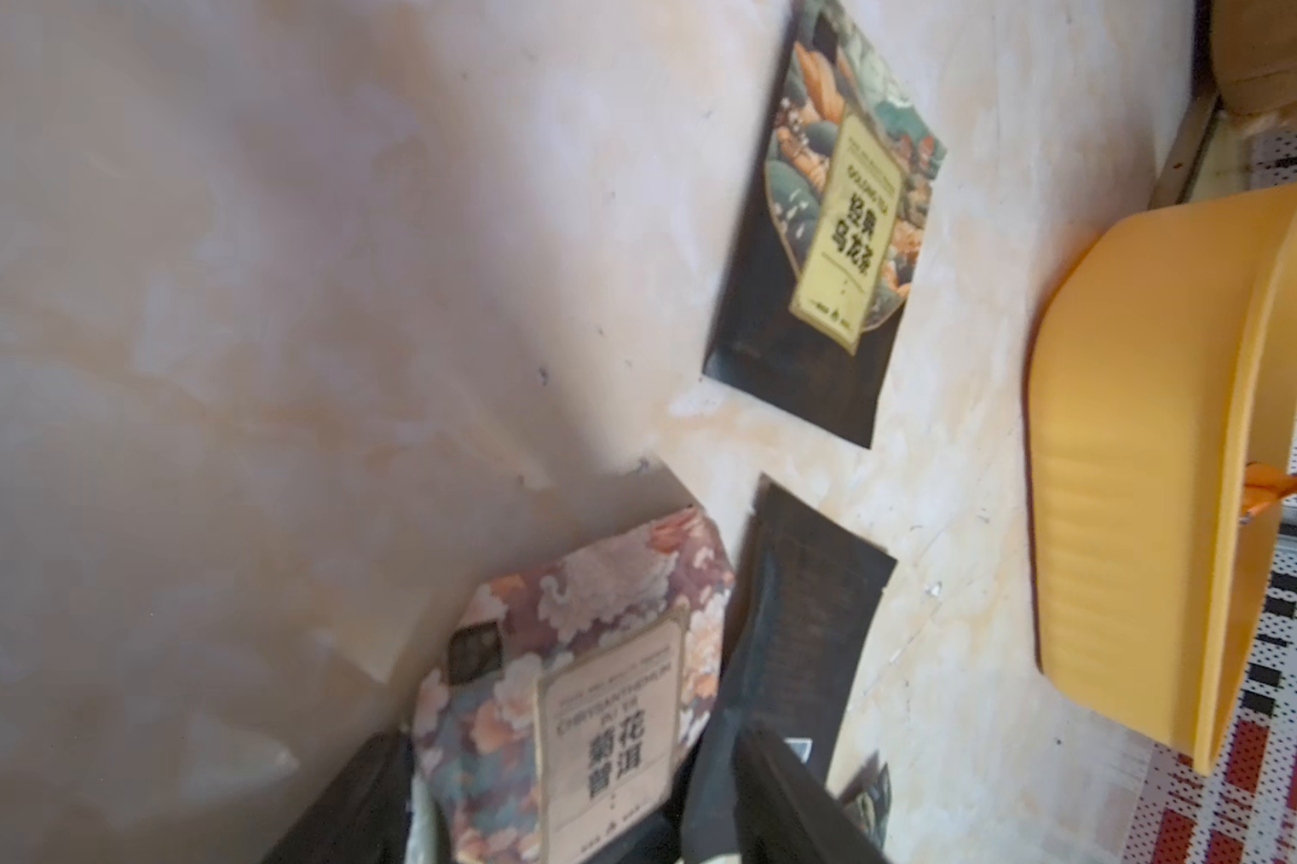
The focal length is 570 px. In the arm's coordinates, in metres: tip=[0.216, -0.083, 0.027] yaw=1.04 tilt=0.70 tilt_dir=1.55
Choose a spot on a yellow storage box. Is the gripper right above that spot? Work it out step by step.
Yellow storage box: at (1166, 367)
Spot straight below the gripper: (536, 732)
Error right in the picture ≈ 0.238 m
Error up in the picture ≈ 0.057 m
Picture right, in the arm's axes = (cos(yaw), sin(yaw)) = (cos(1.04), sin(1.04)) = (0.506, 0.862)
Picture up, in the arm's axes = (-sin(yaw), cos(yaw)) = (-0.862, 0.506)
Move = error right * picture right + error up * picture up = 0.238 * (0.506, 0.862) + 0.057 * (-0.862, 0.506) = (0.071, 0.234) m
New position = tip + move = (0.216, -0.083) + (0.071, 0.234) = (0.287, 0.151) m
Length of the move = sqrt(0.071^2 + 0.234^2) = 0.245 m
Lined up (within 0.02 m)? 0.245 >= 0.02, so no
